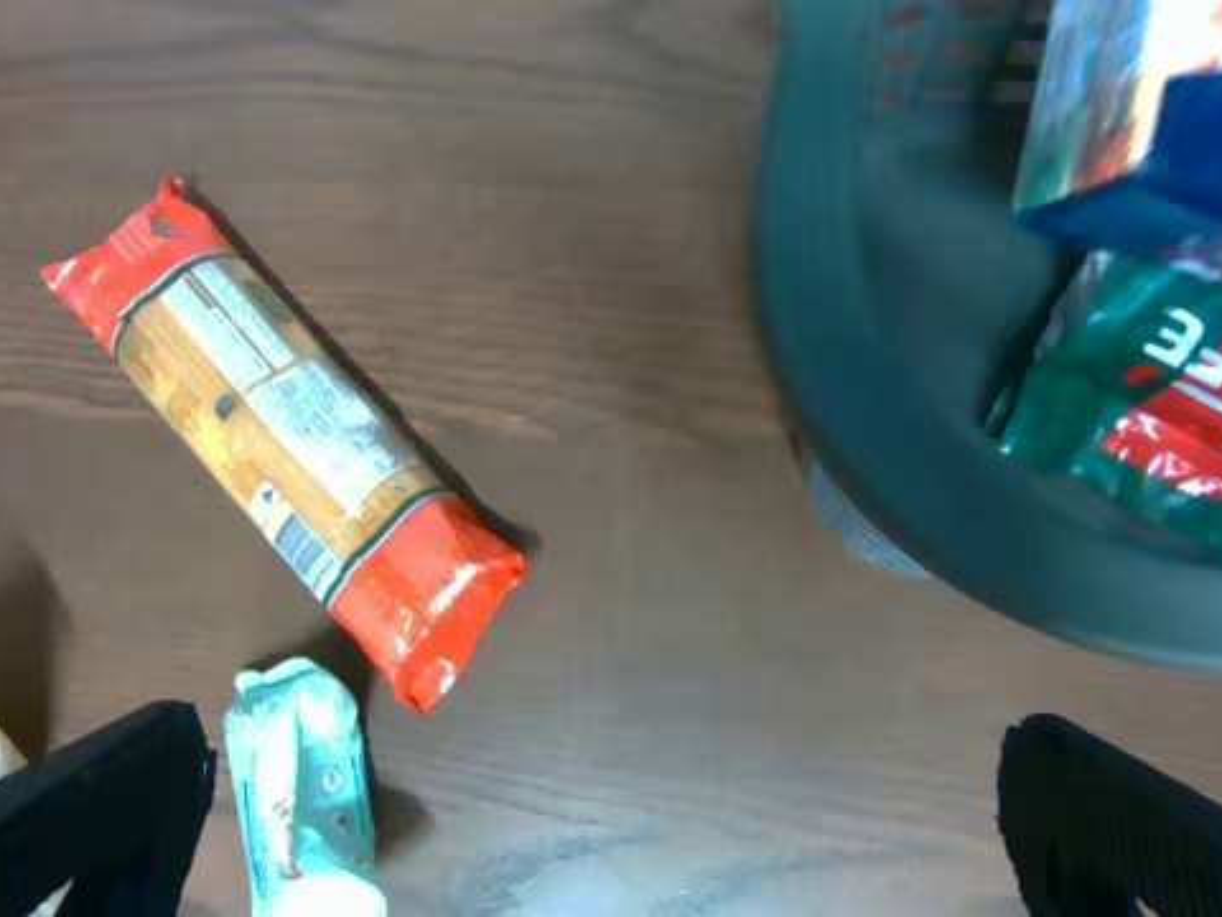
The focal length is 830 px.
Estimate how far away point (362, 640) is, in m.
0.375
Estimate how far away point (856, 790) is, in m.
0.372
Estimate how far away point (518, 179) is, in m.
0.457
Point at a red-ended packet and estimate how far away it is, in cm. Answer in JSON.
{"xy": [390, 551], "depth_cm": 37.2}
